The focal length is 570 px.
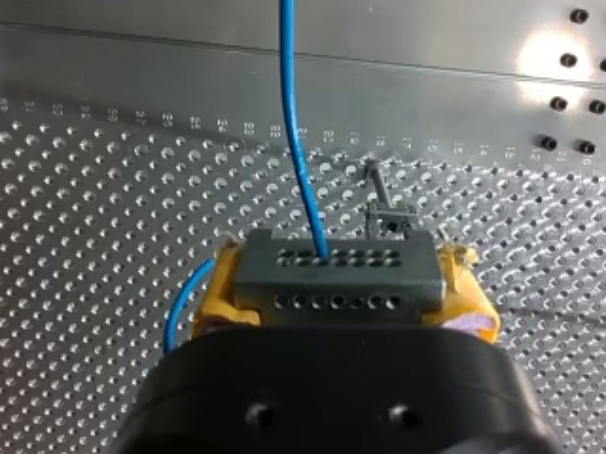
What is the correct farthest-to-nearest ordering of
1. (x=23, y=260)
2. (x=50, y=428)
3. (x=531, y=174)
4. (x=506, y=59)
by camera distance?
(x=50, y=428) → (x=23, y=260) → (x=531, y=174) → (x=506, y=59)

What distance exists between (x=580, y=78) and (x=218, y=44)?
0.263 metres

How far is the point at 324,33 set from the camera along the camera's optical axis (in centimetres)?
40.2

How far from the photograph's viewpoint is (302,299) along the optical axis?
11.8 cm

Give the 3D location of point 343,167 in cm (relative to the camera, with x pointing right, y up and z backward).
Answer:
(3.2, 4.6, -43.8)

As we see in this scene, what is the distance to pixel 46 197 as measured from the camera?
17.86 inches

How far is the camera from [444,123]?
42.3cm

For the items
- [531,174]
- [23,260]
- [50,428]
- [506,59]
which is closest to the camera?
[506,59]

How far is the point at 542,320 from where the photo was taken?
481 millimetres

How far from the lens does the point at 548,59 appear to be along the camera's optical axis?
1.321 feet

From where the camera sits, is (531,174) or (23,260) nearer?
(531,174)

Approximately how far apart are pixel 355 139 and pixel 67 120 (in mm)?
213

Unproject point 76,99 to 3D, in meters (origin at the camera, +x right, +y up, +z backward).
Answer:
(-0.164, 0.093, -0.425)

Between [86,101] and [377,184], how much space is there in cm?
22.0

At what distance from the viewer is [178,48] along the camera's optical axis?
1.342ft

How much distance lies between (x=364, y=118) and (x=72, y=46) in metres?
0.212

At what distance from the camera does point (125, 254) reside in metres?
0.469

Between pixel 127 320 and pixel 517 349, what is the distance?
34.0cm

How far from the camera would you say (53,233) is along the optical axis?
1.525 ft

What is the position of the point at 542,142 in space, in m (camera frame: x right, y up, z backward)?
(0.183, 0.064, -0.424)

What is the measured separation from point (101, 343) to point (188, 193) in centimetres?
16.1

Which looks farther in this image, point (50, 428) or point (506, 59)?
point (50, 428)

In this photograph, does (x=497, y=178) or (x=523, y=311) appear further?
(x=523, y=311)
